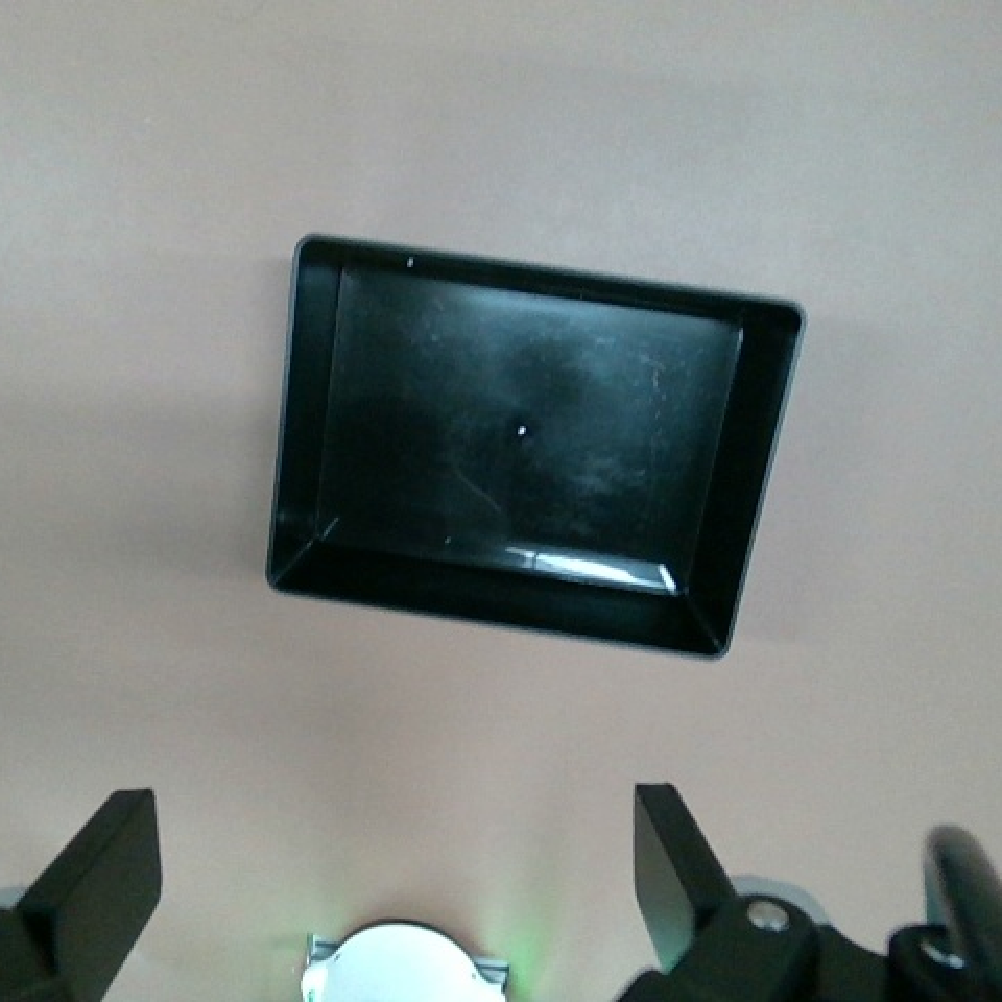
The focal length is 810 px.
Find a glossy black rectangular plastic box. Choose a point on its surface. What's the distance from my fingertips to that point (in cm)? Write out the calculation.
Where the fingertips would meet: pixel (396, 798), depth: about 16.4 cm
Glossy black rectangular plastic box: pixel (520, 447), depth: about 63.9 cm
Forward = object depth - fingertip depth = 63.9 - 16.4 = 47.5 cm
Right of the fingertips: about 6.7 cm
Down from the fingertips: about -10.4 cm
Total distance = sqrt(forward^2 + right^2 + down^2) = sqrt(47.5^2 + 6.7^2 + (-10.4)^2) = 49.1 cm
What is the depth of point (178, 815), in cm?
74.4
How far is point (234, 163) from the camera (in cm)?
60.8
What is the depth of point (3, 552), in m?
0.699
